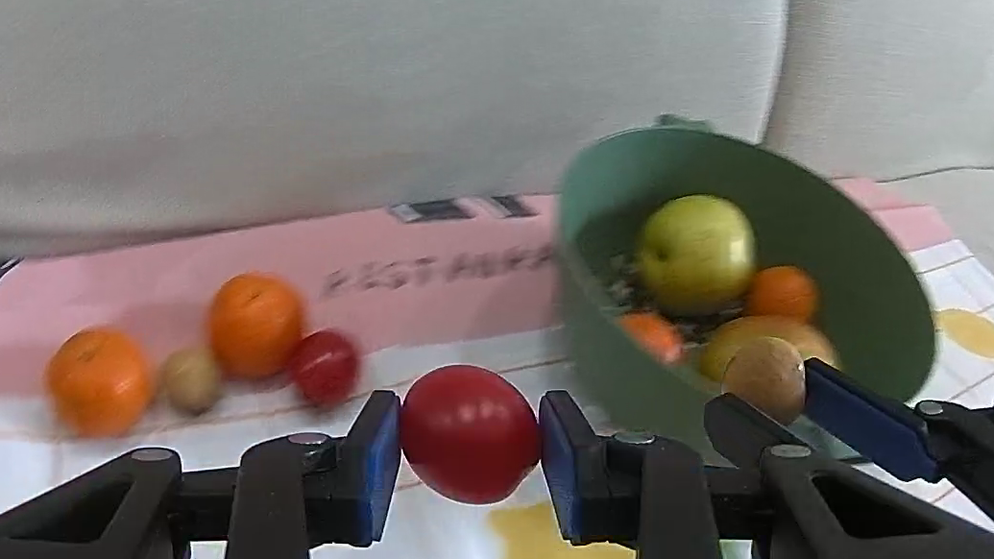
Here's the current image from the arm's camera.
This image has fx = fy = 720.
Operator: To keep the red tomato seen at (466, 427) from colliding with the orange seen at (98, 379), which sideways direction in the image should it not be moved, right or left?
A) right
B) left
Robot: B) left
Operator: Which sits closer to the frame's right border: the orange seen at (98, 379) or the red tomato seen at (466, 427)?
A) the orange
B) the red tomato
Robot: B) the red tomato
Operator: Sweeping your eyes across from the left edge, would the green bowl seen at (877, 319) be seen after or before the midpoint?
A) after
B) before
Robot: A) after
